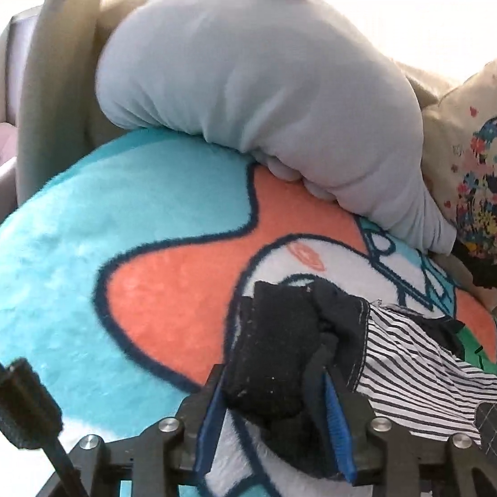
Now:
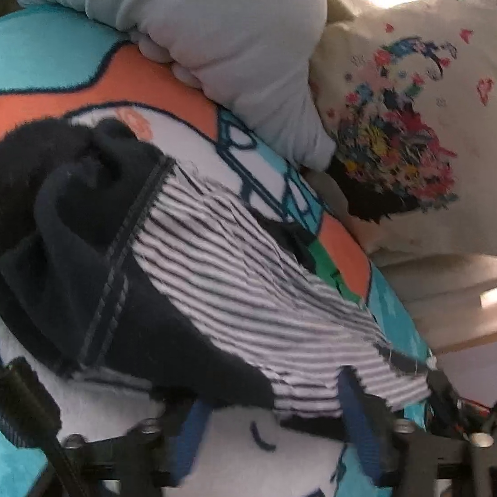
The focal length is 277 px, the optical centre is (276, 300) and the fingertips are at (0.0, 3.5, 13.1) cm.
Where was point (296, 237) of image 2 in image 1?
[449, 330]
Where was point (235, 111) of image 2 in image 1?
[372, 218]
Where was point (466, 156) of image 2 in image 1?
out of view
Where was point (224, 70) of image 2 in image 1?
[360, 188]
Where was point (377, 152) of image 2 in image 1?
[491, 232]
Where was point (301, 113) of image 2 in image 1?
[424, 208]
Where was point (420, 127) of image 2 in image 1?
out of view
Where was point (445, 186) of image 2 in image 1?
out of view
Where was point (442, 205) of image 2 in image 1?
out of view
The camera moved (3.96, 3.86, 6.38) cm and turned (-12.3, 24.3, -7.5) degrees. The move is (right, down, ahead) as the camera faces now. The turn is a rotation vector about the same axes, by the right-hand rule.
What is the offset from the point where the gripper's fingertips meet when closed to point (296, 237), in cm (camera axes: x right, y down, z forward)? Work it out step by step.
Match in image 1: (449, 330)
Lens distortion: too large to triangulate
Estimated depth ≈ 22.5 cm
Right of the camera = (x - centre x) × depth / focal length = (296 - 276) × 22.5 / 277 = 1.6 cm
Down from the camera = (y - centre y) × depth / focal length = (237 - 300) × 22.5 / 277 = -5.1 cm
Offset = (right, down, depth) - fingertips = (1.6, -5.1, 22.5) - (0.0, 3.5, 13.1) = (1.6, -8.6, 9.4) cm
Would the fingertips close on that exact spot? no
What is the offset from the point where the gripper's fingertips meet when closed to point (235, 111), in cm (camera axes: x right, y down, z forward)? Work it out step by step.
Match in image 1: (372, 218)
Lens distortion: too large to triangulate
Estimated depth ≈ 22.7 cm
Right of the camera ≈ -4.1 cm
Down from the camera ≈ -18.8 cm
Offset = (right, down, depth) - fingertips = (-4.1, -18.8, 22.7) - (0.0, 3.5, 13.1) = (-4.1, -22.3, 9.6) cm
Would the fingertips close on that exact spot? no
